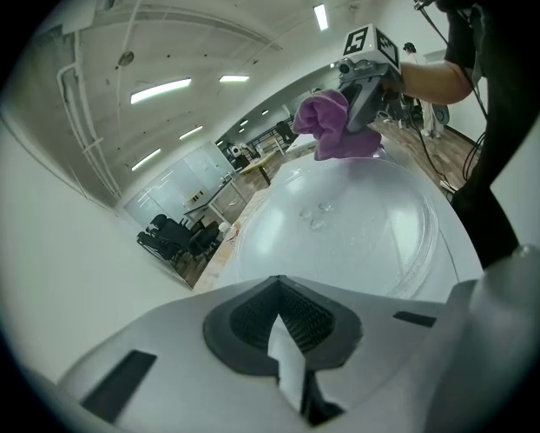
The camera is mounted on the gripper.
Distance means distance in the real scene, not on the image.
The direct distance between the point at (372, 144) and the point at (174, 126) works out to 6.51 m.
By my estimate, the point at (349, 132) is 0.14 m from the camera.
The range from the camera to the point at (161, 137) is 3.80 m.
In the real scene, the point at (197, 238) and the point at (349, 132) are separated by 2.00 m, point to point.
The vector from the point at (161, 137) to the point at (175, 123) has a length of 0.80 m.
